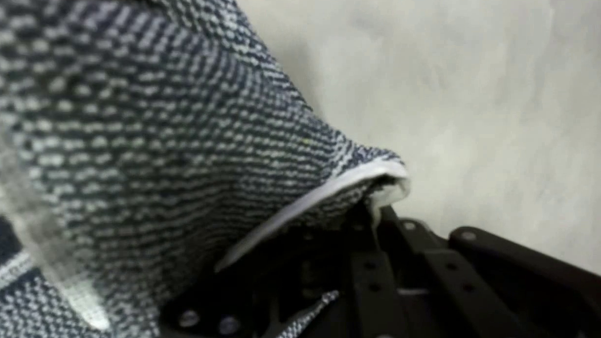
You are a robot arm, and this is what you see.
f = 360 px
Find the depth of the spot at pixel (x=437, y=174). In centimeters, please. -> 24.2 cm.
Of the spot at pixel (x=14, y=132) and the spot at pixel (x=239, y=169), is the latter farther from the camera? Answer yes or no. -> Yes.
What's the range from the camera to the spot at pixel (x=98, y=199), in centimeters? -> 7.3 cm.
Pick the nearer of the spot at pixel (x=17, y=173) and the spot at pixel (x=236, y=169). -> The spot at pixel (x=17, y=173).
Is the spot at pixel (x=468, y=269) more distant from the camera than 23 cm? Answer yes or no. -> No.
